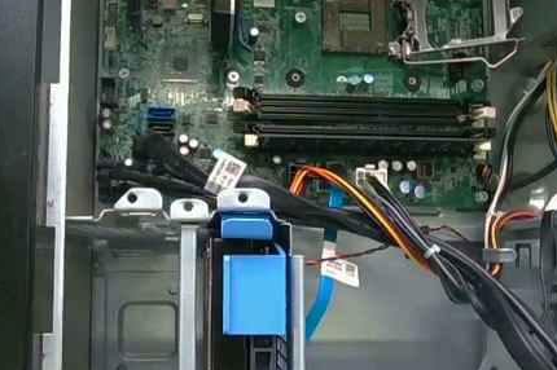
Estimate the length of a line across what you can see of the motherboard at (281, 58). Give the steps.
Physical size: about 23.3 cm
Edge pixels: (101, 58), (476, 58)
Size in pixels = 476 - 101 = 375 px
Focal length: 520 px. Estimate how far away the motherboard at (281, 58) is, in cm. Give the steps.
Depth = focal length * physical size / size in pixels = 520 * 23.3 / 375 = 32.3 cm
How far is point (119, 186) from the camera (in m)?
0.30
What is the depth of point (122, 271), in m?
0.32
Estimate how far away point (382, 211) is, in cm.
26.3
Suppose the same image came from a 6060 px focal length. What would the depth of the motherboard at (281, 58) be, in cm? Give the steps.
Depth = focal length * physical size / size in pixels = 6060 * 23.3 / 375 = 376.5 cm
